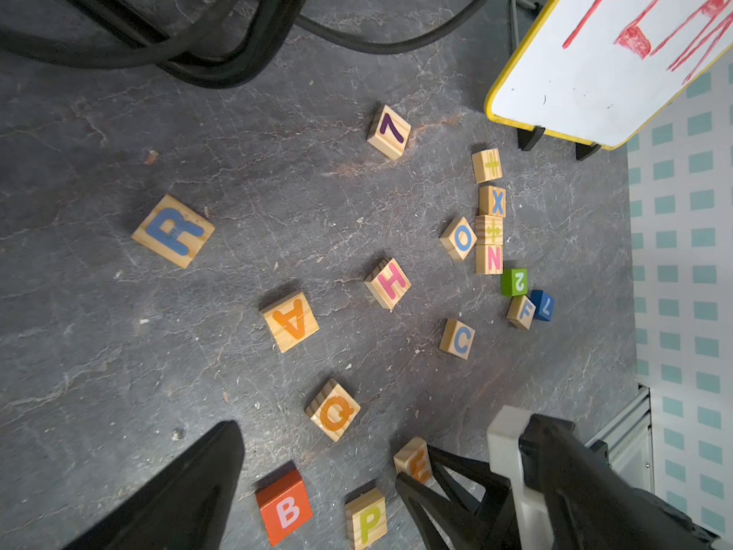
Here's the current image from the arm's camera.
Between the spot at pixel (726, 38) and the spot at pixel (637, 294), what's closest to the camera?
[A] the spot at pixel (637, 294)
[B] the spot at pixel (726, 38)
B
If you measured straight from the spot at pixel (100, 140) to the spot at pixel (637, 294) with a ruler, what would you get?
[A] 8 centimeters
[B] 18 centimeters
[C] 38 centimeters
[D] 81 centimeters
D
Report the depth value at the spot at pixel (156, 80).
[A] 30 centimeters
[B] 19 centimeters
B
Report the depth value at the spot at pixel (100, 140).
[A] 18 centimeters
[B] 9 centimeters
A
For this image, determine the depth of the spot at pixel (605, 347).
[A] 49 centimeters
[B] 94 centimeters
[C] 26 centimeters
[D] 180 centimeters
A
Measure how far the spot at pixel (119, 395) and the spot at pixel (605, 347) are from each other.
[A] 62 centimeters
[B] 116 centimeters
[C] 216 centimeters
[D] 34 centimeters
A
